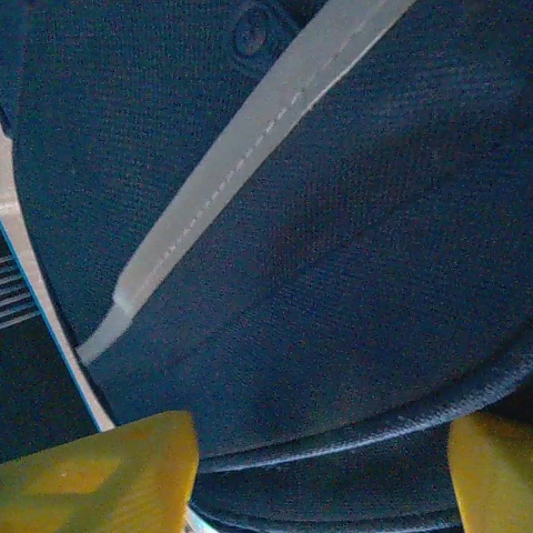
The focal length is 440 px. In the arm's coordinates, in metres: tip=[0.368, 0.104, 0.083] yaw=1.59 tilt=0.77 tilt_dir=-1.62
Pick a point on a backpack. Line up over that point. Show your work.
Backpack: at (325, 255)
Spot straight below the gripper: (350, 411)
Error right in the picture ≈ -0.009 m
Error up in the picture ≈ 0.035 m
Picture right, in the arm's axes = (cos(yaw), sin(yaw)) = (cos(1.59), sin(1.59)) = (-0.019, 1.000)
Picture up, in the arm's axes = (-sin(yaw), cos(yaw)) = (-1.000, -0.019)
Move = error right × picture right + error up × picture up = -0.009 × (-0.019, 1.000) + 0.035 × (-1.000, -0.019) = (-0.035, -0.010) m
Target = tip + move = (0.368, 0.104) + (-0.035, -0.010) = (0.333, 0.094) m
Length of the move = √((-0.035)² + (-0.010)²) = 0.036 m
Lined up to begin with (within 0.02 m)? 0.036 ≥ 0.02, so no
